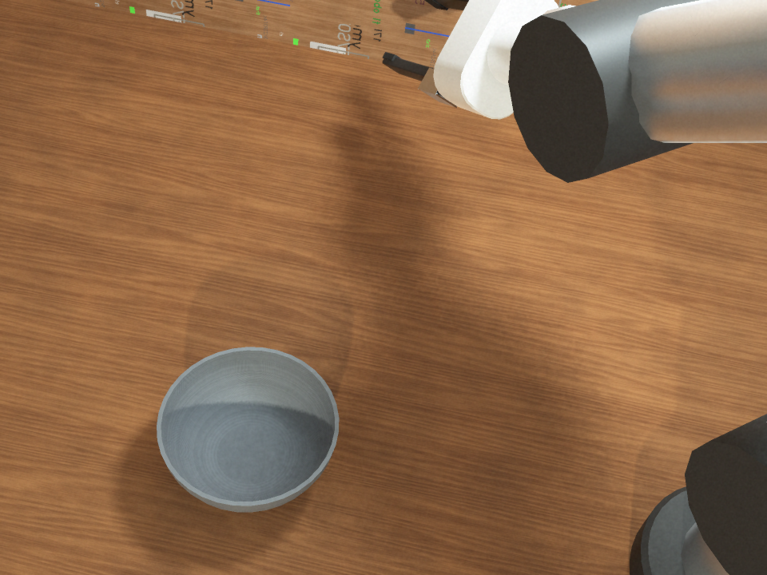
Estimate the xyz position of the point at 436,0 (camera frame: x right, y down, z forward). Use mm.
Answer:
(45, -245, 808)

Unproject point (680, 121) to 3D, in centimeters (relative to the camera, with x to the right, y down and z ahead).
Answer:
(15.5, -8.7, 49.6)

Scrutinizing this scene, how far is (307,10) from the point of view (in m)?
0.967

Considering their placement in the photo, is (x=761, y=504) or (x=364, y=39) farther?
(x=364, y=39)

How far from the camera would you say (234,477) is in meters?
0.691

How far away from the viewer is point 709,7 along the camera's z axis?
47.8cm

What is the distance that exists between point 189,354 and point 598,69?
0.405 meters

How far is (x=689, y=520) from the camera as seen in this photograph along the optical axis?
0.666m

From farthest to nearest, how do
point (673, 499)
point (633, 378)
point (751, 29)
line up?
point (633, 378) > point (673, 499) > point (751, 29)

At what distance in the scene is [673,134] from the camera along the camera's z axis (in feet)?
1.692

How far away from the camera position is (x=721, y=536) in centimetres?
55.8

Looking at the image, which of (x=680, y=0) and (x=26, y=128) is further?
(x=26, y=128)

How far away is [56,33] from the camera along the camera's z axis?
982mm

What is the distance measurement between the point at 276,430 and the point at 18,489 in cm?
18.7

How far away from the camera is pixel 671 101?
0.492 meters

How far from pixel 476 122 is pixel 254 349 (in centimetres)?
37.8

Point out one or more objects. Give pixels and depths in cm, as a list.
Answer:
- bowl (248,429): 71.6 cm

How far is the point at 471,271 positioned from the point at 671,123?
13.64 inches
